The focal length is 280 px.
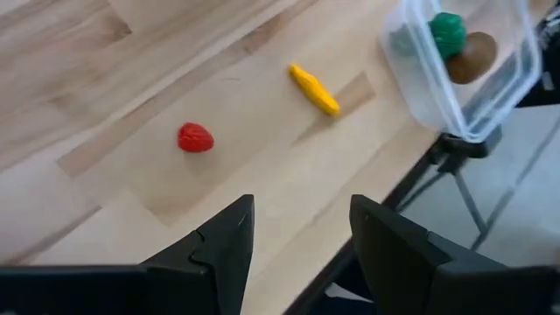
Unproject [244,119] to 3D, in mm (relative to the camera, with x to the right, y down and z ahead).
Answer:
(-33, -36, 250)

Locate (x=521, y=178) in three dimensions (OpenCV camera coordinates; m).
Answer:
(1.820, 0.136, 2.124)

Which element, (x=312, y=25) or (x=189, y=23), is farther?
(x=312, y=25)

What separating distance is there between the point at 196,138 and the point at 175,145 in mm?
22

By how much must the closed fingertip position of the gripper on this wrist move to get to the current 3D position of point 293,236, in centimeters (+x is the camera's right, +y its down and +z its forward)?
(0.1, 5.6, 16.9)

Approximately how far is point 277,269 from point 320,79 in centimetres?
19.2

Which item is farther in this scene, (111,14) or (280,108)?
(280,108)

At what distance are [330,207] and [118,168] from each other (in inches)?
7.77

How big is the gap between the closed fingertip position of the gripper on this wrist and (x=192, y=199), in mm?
151

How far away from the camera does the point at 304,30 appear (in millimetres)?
271

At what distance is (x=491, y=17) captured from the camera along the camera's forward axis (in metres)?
0.38

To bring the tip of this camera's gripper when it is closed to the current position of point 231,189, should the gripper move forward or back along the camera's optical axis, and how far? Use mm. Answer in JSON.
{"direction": "forward", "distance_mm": 139}

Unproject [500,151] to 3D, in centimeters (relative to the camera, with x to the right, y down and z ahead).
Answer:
(154.8, -5.8, 198.0)

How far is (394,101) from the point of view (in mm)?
328

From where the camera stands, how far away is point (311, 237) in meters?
0.29

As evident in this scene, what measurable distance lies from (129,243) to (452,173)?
1.110ft

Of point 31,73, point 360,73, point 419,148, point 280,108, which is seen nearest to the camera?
point 31,73

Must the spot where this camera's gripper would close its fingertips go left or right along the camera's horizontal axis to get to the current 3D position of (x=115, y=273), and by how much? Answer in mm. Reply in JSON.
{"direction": "left", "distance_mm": 30}

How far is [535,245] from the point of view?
227.0cm

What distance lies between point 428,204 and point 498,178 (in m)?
0.76

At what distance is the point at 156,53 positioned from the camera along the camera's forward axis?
21.6 cm

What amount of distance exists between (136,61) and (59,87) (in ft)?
0.17

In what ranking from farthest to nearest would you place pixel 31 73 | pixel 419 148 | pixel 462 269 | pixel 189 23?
pixel 419 148 → pixel 189 23 → pixel 31 73 → pixel 462 269

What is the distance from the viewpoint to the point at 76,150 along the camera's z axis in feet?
0.65

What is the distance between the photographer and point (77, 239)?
0.656 feet

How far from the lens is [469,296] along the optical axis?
50mm

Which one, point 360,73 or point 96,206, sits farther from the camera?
point 360,73
